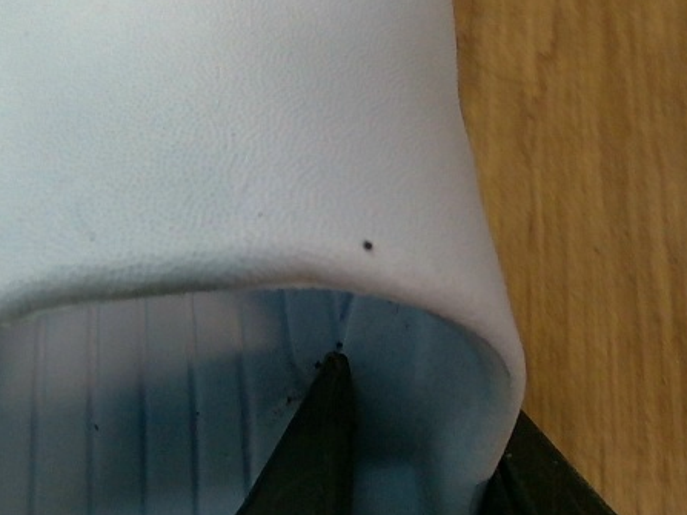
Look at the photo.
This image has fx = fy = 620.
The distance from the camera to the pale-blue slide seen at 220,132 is 2.4 inches.
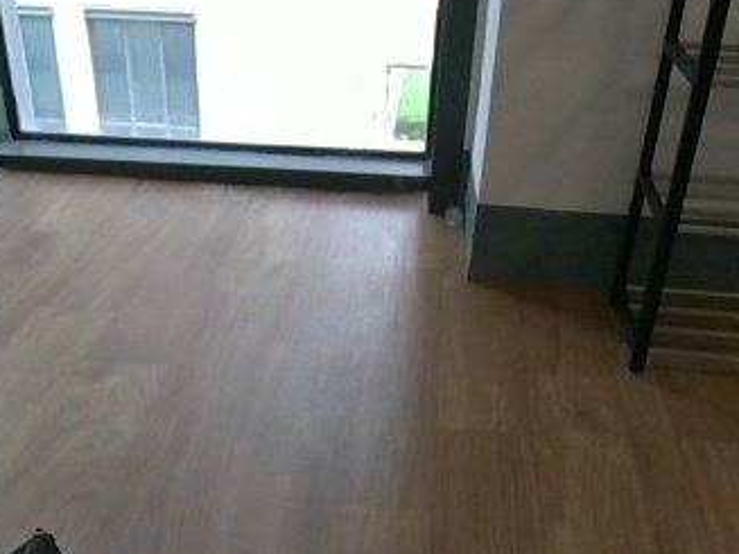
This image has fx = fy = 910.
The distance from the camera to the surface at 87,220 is 57.6 inches.
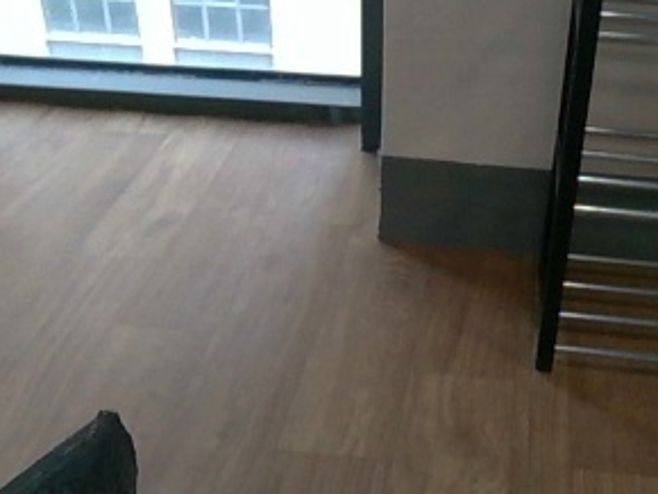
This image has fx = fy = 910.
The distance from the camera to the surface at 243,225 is 45.3 inches.
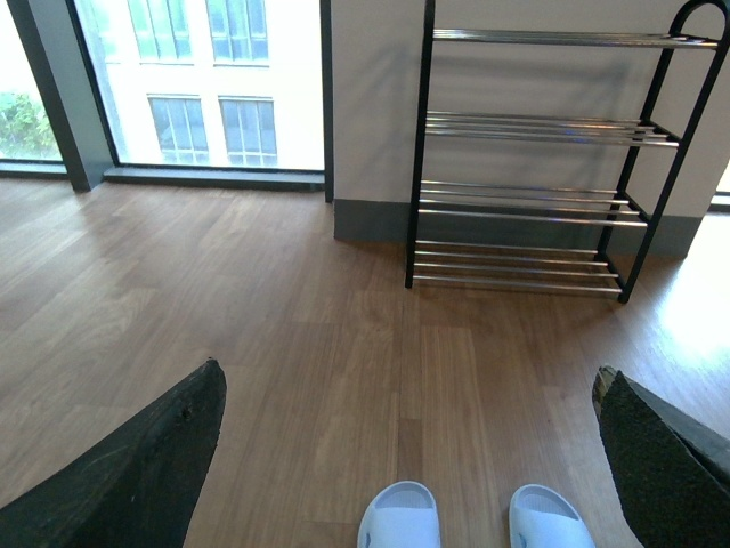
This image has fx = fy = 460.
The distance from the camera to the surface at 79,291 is 40.9 inches.
